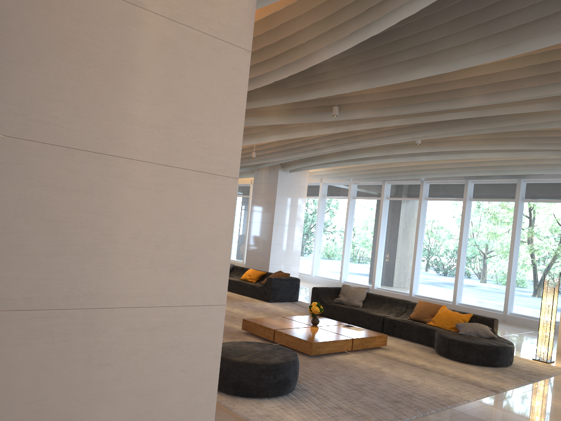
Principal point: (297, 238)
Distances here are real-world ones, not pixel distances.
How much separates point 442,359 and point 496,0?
4849mm

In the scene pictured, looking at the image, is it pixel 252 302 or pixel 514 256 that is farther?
pixel 514 256

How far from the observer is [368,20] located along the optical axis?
14.3ft

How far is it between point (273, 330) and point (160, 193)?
514 cm

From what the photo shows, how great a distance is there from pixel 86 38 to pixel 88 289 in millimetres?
983

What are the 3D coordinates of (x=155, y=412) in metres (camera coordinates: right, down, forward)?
(-0.64, 0.78, 2.19)

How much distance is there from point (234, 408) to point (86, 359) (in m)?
2.65

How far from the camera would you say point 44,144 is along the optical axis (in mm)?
1806

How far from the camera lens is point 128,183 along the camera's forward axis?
2.03 metres

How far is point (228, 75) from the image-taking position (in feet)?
7.57

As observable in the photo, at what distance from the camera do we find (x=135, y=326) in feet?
6.87

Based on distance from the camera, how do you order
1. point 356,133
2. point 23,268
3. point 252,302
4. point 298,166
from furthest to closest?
point 298,166 → point 252,302 → point 356,133 → point 23,268

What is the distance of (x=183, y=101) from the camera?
2.17 meters

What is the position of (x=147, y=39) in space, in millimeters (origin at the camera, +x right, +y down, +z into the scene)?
(-627, -833, 2036)

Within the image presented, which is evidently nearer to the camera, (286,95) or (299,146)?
(286,95)

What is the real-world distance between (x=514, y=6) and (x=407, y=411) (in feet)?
12.6

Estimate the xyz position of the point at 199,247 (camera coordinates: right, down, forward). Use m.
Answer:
(-0.46, 0.04, 2.27)

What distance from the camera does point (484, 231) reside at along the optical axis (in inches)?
496

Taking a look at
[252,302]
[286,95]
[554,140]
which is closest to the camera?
[286,95]

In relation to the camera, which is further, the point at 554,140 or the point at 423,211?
the point at 423,211

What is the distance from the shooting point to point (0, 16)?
5.53 ft

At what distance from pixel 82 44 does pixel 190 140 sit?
1.85 feet

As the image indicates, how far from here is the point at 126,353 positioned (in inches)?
81.7
